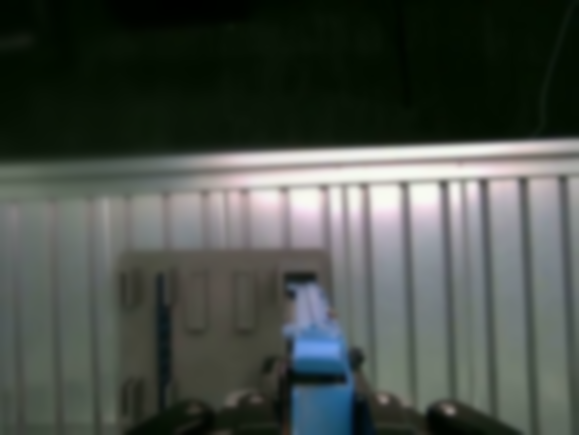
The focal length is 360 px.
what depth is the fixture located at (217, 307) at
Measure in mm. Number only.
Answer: 347
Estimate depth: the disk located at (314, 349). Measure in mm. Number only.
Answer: 133
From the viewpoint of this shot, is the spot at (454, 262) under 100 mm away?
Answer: No
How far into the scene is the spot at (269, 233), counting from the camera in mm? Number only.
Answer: 356
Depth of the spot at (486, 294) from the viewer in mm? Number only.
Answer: 352
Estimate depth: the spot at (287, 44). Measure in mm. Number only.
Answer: 1167
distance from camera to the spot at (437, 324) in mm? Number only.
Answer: 353
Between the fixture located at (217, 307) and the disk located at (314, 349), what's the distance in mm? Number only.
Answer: 231
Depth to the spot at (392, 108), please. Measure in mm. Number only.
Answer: 1156
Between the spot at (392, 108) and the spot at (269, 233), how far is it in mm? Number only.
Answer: 954
